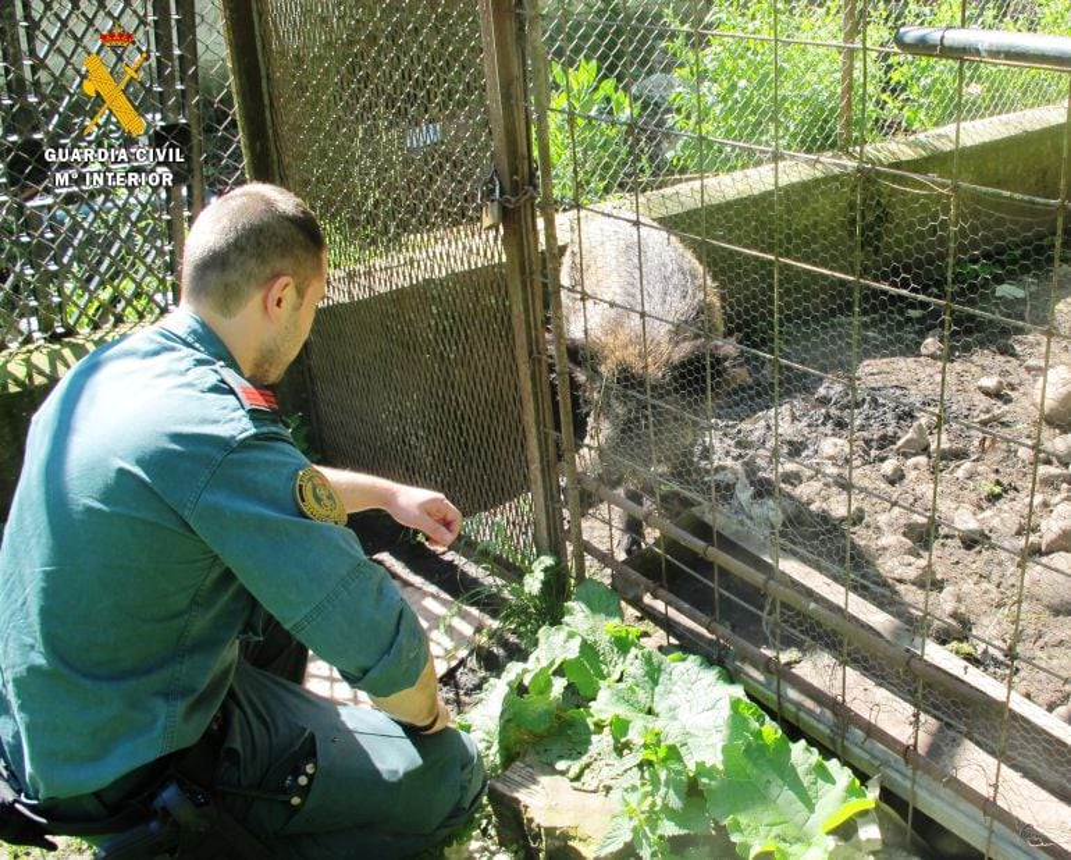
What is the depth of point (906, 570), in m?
3.707
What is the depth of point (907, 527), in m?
3.949
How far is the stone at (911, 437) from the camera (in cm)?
455.5
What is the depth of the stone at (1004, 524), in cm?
403.1
